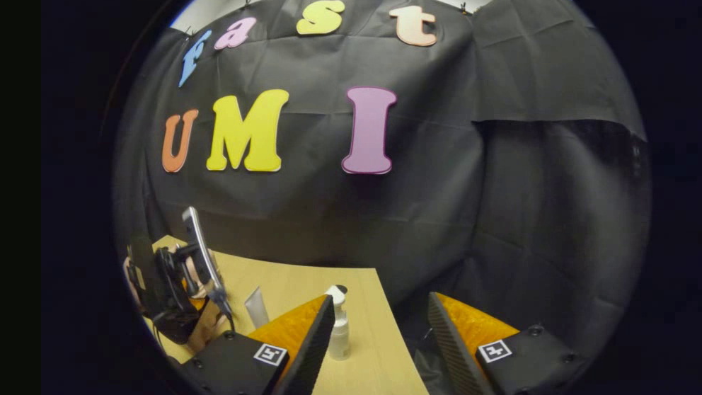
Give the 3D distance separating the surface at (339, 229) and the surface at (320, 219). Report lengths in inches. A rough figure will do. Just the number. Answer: 3
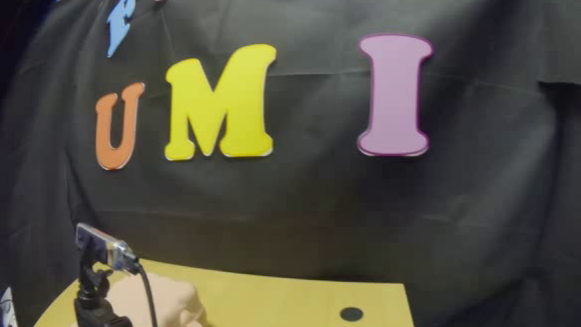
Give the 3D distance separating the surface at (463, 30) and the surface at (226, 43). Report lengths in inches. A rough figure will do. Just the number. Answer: 24
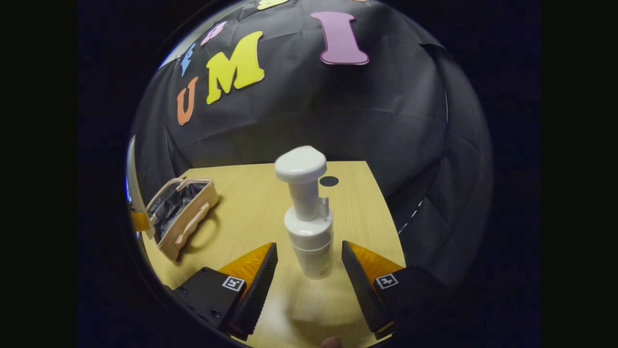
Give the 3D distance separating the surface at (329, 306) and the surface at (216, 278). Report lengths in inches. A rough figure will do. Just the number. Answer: 8
